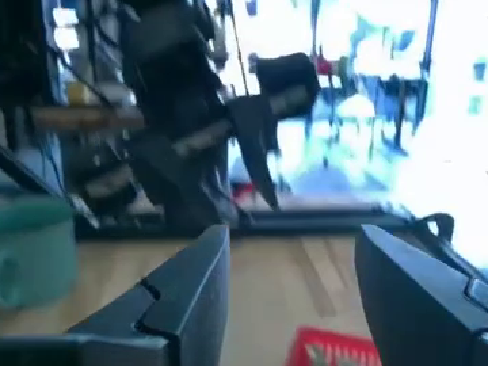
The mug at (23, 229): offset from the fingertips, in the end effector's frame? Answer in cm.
26.6 cm to the left, 16.5 cm down and 32.3 cm forward.

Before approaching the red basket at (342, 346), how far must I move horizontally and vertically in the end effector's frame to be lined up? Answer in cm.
5.6 cm to the right and 20.8 cm down.

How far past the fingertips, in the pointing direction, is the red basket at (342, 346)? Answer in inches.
~7.8 in.

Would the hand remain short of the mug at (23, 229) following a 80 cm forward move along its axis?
No.

